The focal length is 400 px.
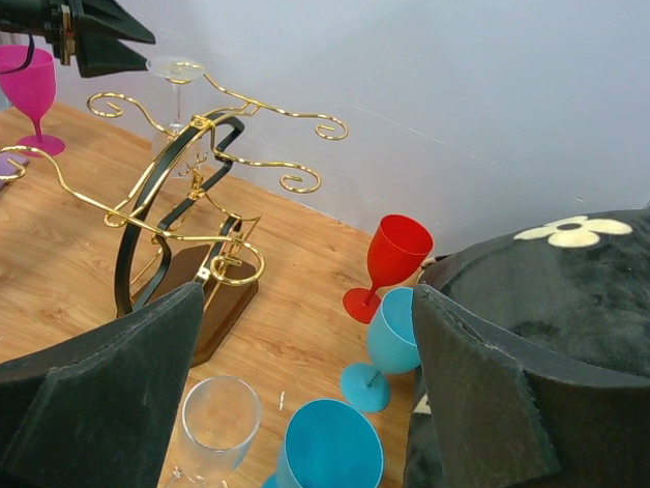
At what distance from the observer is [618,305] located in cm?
37.2

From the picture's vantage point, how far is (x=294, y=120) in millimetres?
728

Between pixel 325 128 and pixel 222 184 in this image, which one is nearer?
pixel 325 128

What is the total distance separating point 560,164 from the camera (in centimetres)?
64.2

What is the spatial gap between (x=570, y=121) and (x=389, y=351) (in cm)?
45.4

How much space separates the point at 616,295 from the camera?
1.255 feet

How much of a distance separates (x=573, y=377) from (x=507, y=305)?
16.03 inches

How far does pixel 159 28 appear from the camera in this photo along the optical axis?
2.286ft

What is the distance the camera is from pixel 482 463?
0.280 ft

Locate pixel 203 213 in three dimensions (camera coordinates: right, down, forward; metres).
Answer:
(-0.220, -0.054, 0.727)

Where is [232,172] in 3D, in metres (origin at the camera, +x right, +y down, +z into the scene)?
(-0.192, -0.148, 0.833)

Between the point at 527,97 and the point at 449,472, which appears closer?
the point at 449,472

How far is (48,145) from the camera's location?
73.6 cm

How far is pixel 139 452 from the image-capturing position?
0.323 feet

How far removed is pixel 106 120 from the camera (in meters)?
0.85

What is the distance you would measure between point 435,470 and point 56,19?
23.02 inches

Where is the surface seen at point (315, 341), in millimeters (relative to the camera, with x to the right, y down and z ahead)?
(-15, 144, 596)

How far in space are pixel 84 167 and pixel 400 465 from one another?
712 millimetres

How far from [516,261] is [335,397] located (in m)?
0.29

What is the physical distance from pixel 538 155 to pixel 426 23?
10.75 inches

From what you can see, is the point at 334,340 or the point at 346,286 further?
the point at 346,286

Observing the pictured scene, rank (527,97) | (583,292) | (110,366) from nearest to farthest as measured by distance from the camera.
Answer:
(110,366) < (583,292) < (527,97)

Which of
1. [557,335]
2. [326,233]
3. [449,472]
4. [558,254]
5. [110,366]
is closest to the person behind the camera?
[110,366]
